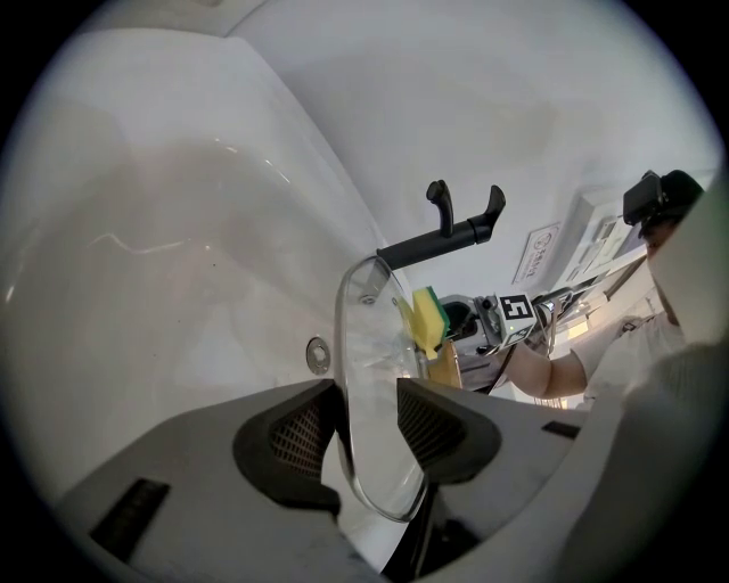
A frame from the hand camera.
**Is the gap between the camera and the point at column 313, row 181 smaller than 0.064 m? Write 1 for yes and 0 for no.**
0

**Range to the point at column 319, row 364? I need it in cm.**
21.1

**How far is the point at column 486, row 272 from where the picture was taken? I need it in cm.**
46.4

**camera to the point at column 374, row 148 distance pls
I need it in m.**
0.211

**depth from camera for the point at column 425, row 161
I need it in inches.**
9.0

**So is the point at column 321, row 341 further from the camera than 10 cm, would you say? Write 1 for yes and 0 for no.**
1

